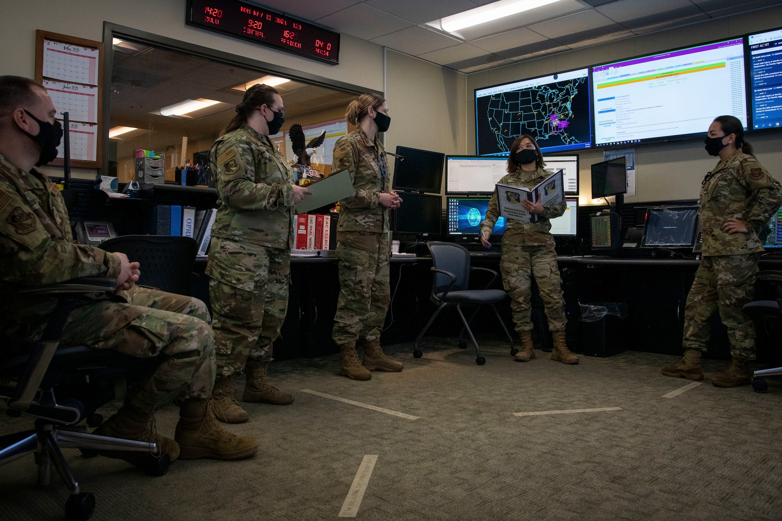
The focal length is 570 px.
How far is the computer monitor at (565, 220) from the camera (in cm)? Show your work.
Opposite edges: (567, 197), (567, 236)
Real span parallel to the image plane ~ 31.5 cm
Apparent span = 236 - 197 = 39 px
Depth = focal length * real span / apparent span = 570 * 31.5 / 39 = 460.4 cm
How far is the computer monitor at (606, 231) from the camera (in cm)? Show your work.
Opposite edges: (604, 212), (604, 249)
Real span parallel to the image plane ~ 29.2 cm
Apparent span = 249 - 212 = 37 px
Depth = focal length * real span / apparent span = 570 * 29.2 / 37 = 449.8 cm
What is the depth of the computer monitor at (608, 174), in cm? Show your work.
Opposite edges: (609, 159), (608, 195)
Real span parallel to the image plane ~ 28.4 cm
Apparent span = sqrt((609 - 608)**2 + (195 - 159)**2) = 36 px
Depth = focal length * real span / apparent span = 570 * 28.4 / 36 = 449.7 cm
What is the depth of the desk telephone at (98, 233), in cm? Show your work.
Opposite edges: (75, 235), (116, 235)
Real span parallel to the image plane ~ 23.0 cm
Apparent span = 116 - 75 = 41 px
Depth = focal length * real span / apparent span = 570 * 23.0 / 41 = 319.8 cm
